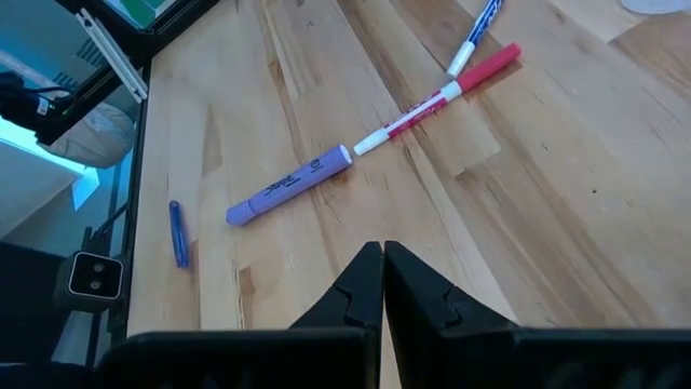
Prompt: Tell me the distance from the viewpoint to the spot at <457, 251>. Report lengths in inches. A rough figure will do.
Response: The spot at <457, 251> is at a depth of 8 inches.

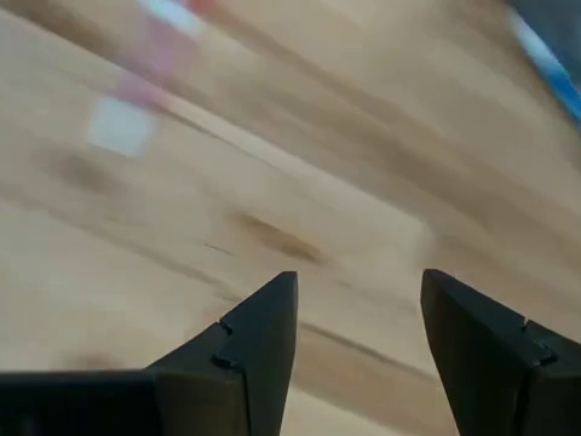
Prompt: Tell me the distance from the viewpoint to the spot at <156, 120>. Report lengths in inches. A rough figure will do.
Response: The spot at <156, 120> is at a depth of 9 inches.

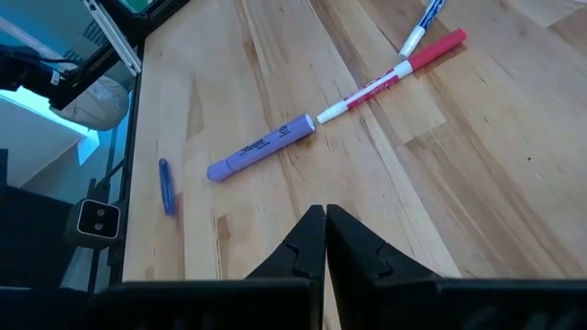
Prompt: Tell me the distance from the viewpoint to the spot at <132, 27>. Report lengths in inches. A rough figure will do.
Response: The spot at <132, 27> is at a depth of 23 inches.

